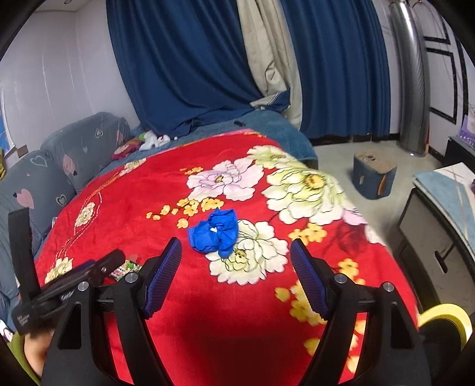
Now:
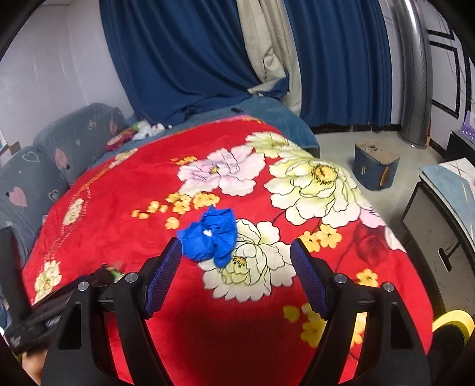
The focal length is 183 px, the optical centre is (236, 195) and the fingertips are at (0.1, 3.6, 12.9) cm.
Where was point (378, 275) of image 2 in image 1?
[358, 264]
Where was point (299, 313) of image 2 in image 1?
[289, 294]
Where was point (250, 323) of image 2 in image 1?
[248, 302]
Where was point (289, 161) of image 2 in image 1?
[284, 172]
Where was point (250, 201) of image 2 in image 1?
[249, 205]
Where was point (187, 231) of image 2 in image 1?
[196, 228]
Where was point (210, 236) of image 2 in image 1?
[216, 232]
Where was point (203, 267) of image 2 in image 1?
[209, 258]
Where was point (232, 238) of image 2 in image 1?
[234, 233]
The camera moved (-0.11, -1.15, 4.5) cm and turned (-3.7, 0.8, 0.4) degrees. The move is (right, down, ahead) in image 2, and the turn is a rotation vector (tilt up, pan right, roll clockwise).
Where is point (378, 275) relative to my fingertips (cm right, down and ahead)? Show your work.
In image 1: (358, 264)
Lens distortion: too large to triangulate
Estimated depth ≈ 12.5 cm
Right of the camera ≈ 14.0 cm
Down from the camera ≈ 7.9 cm
From the fingertips = (right, down, depth) - fingertips = (14.0, 7.9, 12.5) - (0.1, 3.6, 12.9) = (13.9, 4.3, -0.4) cm
Would the fingertips close on that exact spot? no
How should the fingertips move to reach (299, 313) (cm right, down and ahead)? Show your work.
In image 1: (289, 294)
Lens distortion: too large to triangulate
Estimated depth ≈ 13.0 cm
Right of the camera ≈ 5.7 cm
Down from the camera ≈ 10.6 cm
From the fingertips = (right, down, depth) - fingertips = (5.7, 10.6, 13.0) - (0.1, 3.6, 12.9) = (5.6, 7.0, 0.1) cm
Would the fingertips close on that exact spot? no
